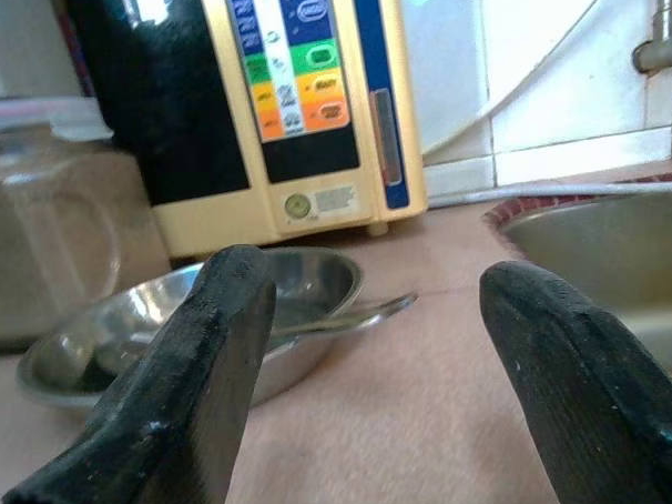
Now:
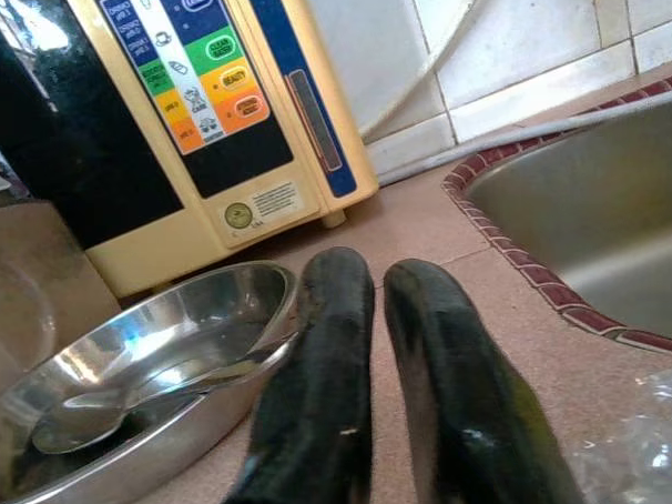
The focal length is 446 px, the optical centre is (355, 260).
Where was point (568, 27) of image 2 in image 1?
[618, 103]
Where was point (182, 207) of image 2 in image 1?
[249, 187]
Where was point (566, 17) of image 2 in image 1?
[618, 94]
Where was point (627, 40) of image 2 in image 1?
[669, 126]
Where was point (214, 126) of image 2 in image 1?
[297, 122]
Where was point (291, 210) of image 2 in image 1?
[345, 211]
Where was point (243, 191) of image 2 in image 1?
[308, 185]
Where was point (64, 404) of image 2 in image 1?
[132, 336]
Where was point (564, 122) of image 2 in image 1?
[601, 187]
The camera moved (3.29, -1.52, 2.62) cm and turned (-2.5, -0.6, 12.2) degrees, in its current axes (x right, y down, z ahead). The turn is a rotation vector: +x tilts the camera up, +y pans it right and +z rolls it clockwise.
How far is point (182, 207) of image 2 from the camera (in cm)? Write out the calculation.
Same point in image 1: (249, 187)
Lens distortion: small
Without the rotation = (249, 187) rotated by (2.5, 0.6, -12.2) degrees = (238, 191)
Parallax in x = 238 - 182 = 56 px
Pixels from centre = 238 - 355 = -117 px
Depth = (focal length * move right - pixels from centre * move ahead) / parallax = (446 * 3.29 - (-117) * 2.62) / 56 = (1467.34 - (-306.54)) / 56 = 1773.88 / 56 = 31.7 cm
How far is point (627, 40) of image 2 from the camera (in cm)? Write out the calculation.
Same point in image 1: (669, 126)
Lens distortion: small
Without the rotation = (669, 126) rotated by (2.5, 0.6, -12.2) degrees = (643, 38)
Parallax in x = 643 - 627 = 16 px
Pixels from centre = 643 - 355 = 288 px
Depth = (focal length * move right - pixels from centre * move ahead) / parallax = (446 * 3.29 - 288 * 2.62) / 16 = (1467.34 - 754.56) / 16 = 712.78 / 16 = 44.5 cm
